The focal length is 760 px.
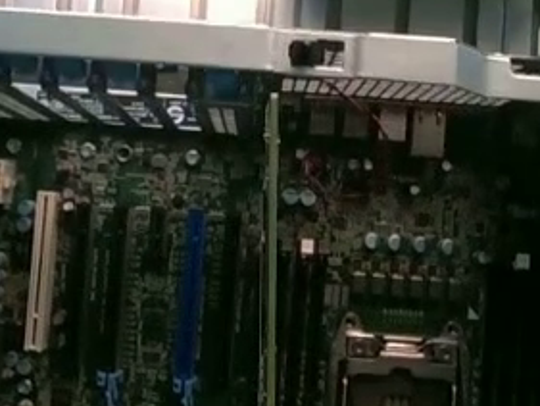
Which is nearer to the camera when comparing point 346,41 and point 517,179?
point 346,41

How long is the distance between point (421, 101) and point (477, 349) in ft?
0.46

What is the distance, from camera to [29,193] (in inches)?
16.31

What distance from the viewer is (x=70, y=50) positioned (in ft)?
0.88

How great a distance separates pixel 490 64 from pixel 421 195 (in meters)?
0.14

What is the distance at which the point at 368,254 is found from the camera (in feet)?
1.37

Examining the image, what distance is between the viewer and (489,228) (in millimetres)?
420

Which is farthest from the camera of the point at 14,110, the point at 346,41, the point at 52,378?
the point at 52,378

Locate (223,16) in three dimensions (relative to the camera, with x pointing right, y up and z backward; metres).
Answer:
(-0.027, 0.108, -0.439)

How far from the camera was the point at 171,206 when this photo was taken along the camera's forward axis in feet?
1.37

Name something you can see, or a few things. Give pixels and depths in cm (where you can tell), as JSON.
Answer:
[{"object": "CPU socket", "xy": [394, 405], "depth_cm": 41.2}, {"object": "ram", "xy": [270, 310]}]

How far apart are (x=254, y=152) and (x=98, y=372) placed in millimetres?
147

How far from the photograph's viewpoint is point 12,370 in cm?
40.3

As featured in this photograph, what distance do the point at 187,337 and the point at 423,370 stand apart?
12.8 centimetres

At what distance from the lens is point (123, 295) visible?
16.23 inches

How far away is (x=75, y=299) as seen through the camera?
0.41 metres

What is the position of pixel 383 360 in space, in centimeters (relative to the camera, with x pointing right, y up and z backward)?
(6.0, -8.4, -40.8)

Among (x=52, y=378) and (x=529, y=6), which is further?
(x=529, y=6)
